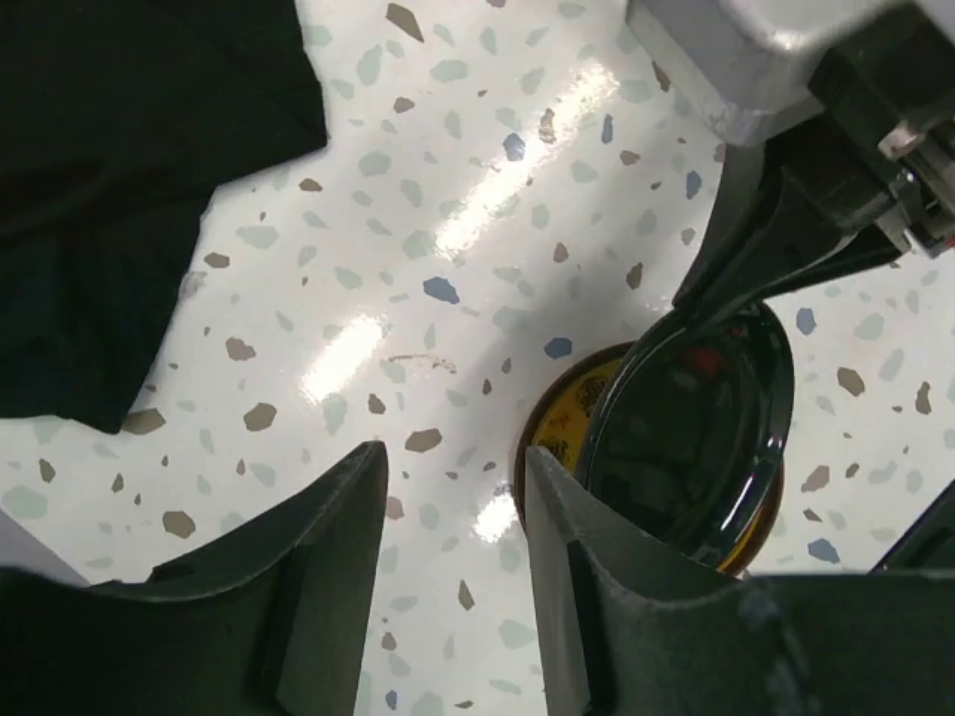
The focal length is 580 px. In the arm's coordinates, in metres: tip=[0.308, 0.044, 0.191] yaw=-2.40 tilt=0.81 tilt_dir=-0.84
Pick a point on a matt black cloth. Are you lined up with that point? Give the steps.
Matt black cloth: pixel (141, 105)
Going straight down, the gripper lands at: (463, 397)
Offset right in the picture ≈ -0.159 m
Offset up in the picture ≈ 0.146 m
Picture right, in the arm's axes = (cos(yaw), sin(yaw)) = (cos(-2.40), sin(-2.40)) = (-0.737, -0.675)
Picture up, in the arm's axes = (-sin(yaw), cos(yaw)) = (0.675, -0.737)
Move = offset right · picture right + offset up · picture up = -0.159 · (-0.737, -0.675) + 0.146 · (0.675, -0.737) = (0.216, 0.000) m
Goal = tip + move = (0.308, 0.044) + (0.216, 0.000) = (0.524, 0.044) m
Distance to move = √(0.216² + 0.000²) = 0.216 m
Lined up (within 0.02 m)? 0.216 ≥ 0.02, so no
